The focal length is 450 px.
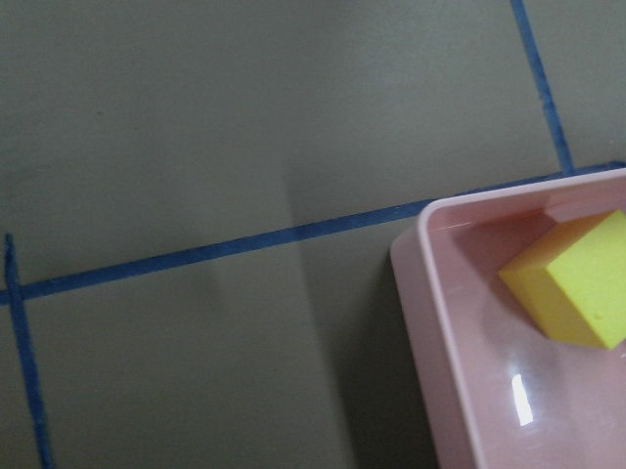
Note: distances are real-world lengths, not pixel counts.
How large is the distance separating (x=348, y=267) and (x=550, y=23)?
0.246 metres

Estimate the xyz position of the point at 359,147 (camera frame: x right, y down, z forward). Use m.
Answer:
(0.033, -0.065, 0.328)

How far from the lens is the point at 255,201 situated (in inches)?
12.53

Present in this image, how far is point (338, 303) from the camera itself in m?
0.316

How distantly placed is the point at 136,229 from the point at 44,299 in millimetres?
75

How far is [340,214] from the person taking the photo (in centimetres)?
32.2

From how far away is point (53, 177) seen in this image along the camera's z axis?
0.309 meters

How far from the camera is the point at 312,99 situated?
32.9cm

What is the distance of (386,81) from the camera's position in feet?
1.097

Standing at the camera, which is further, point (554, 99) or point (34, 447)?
point (554, 99)

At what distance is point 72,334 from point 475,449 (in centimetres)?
25.4

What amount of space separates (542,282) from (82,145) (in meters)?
0.315

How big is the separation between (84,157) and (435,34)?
0.269m

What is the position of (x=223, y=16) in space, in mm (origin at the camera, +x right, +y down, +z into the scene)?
(-65, -161, 330)

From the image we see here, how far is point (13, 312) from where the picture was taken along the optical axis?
0.299 metres

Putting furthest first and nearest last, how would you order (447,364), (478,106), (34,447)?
(478,106)
(34,447)
(447,364)

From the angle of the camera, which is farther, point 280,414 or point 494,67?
point 494,67

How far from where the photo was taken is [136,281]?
30.7 cm

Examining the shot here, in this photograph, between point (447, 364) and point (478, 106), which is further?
point (478, 106)

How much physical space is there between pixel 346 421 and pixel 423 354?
7.4 cm

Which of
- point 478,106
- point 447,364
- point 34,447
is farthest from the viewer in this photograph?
point 478,106

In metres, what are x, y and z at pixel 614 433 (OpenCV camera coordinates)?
(0.215, 0.140, 0.322)

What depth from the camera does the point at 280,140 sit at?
32.4 cm
